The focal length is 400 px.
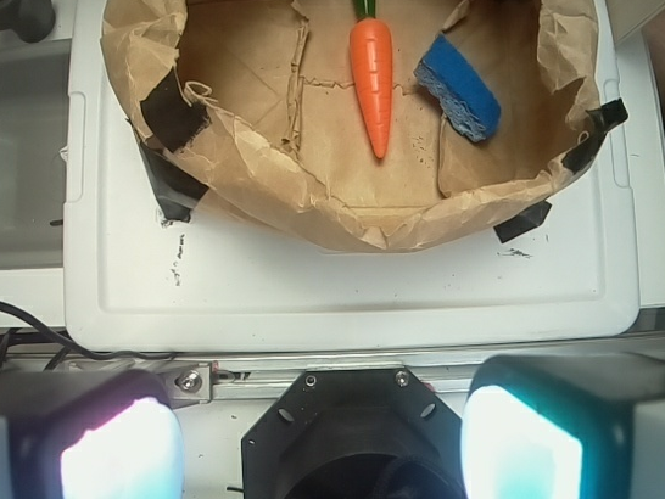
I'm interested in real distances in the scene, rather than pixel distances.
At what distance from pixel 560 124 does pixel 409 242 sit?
116mm

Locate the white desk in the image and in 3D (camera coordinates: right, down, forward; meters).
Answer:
(351, 285), at (0.013, 0.025, 0.284)

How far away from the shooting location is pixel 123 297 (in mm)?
275

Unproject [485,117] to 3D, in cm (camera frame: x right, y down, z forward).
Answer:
(10.4, -8.9, 27.4)

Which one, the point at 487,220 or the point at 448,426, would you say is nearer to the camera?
the point at 487,220

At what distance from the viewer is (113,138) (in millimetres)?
283

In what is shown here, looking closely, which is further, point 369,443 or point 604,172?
point 604,172

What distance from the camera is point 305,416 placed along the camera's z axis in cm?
25.7

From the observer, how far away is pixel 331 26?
29.4 cm

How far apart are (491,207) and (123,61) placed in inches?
7.03

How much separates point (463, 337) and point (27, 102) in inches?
16.17

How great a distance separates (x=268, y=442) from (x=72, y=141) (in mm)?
258

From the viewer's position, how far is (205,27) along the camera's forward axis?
0.947 ft

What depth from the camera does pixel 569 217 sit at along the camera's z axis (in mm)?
296

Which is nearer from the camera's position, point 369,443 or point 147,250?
point 369,443

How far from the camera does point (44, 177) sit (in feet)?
1.089

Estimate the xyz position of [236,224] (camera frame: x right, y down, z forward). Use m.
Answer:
(-0.068, -0.018, 0.283)

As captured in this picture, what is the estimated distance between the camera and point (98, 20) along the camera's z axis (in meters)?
0.289
